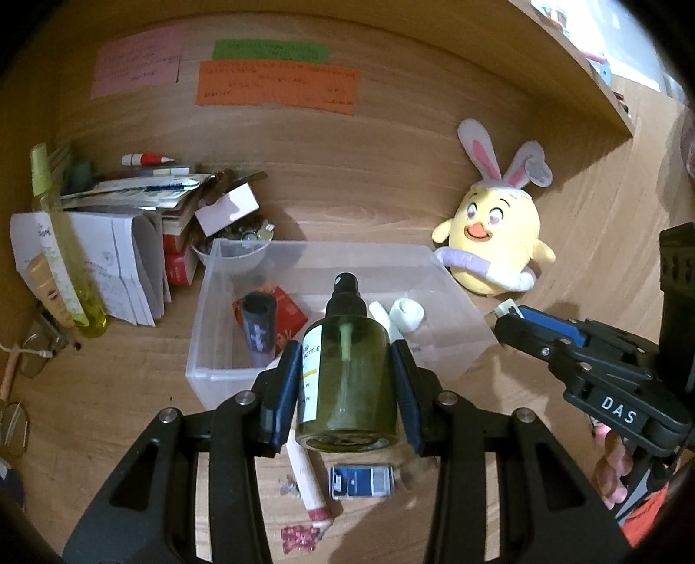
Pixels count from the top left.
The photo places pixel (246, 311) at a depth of 170 millimeters.
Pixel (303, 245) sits 286 millimeters from the camera.
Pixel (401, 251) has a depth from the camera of 328 millimeters.
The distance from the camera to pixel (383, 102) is 305 millimeters.
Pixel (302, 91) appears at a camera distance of 273 millimeters.
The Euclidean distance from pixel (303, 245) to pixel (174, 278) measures 164 millimeters.
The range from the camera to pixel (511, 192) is 325 millimeters.
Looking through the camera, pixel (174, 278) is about 272 millimeters away.
